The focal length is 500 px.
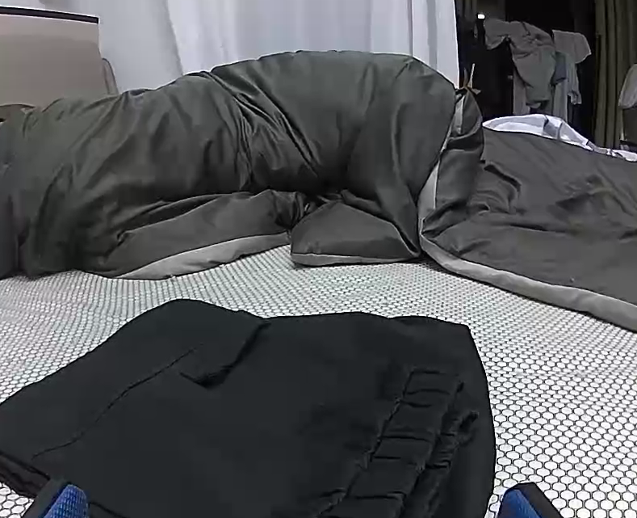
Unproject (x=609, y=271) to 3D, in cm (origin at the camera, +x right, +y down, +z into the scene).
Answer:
(36.5, 0.3, 54.7)

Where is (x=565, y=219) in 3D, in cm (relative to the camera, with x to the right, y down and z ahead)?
(40.5, -7.7, 74.7)

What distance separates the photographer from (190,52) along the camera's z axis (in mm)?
1869

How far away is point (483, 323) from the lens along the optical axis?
49.6 cm

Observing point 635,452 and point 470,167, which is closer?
point 635,452

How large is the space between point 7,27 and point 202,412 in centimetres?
184.5

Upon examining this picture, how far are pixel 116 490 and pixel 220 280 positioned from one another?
0.466 m

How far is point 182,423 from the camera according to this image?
28.8 centimetres

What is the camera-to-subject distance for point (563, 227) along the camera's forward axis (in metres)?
0.707

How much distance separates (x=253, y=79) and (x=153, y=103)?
0.662ft

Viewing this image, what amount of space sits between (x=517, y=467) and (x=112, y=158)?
2.326ft

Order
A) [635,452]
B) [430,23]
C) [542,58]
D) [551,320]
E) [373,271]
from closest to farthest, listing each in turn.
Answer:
1. [635,452]
2. [551,320]
3. [373,271]
4. [430,23]
5. [542,58]

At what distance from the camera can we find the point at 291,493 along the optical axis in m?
0.227

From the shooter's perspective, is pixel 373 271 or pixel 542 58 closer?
pixel 373 271

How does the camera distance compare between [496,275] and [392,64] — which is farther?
[392,64]

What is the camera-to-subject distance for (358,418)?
0.284 meters

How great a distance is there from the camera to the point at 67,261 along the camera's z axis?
745 mm

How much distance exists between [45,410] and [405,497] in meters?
0.248

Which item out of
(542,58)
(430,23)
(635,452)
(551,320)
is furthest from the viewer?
(542,58)

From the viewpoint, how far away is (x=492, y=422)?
0.987ft

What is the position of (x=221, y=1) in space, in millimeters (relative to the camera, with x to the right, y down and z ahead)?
(-367, -1058, 1796)

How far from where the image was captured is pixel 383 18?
5.297ft

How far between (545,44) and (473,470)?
3506 mm
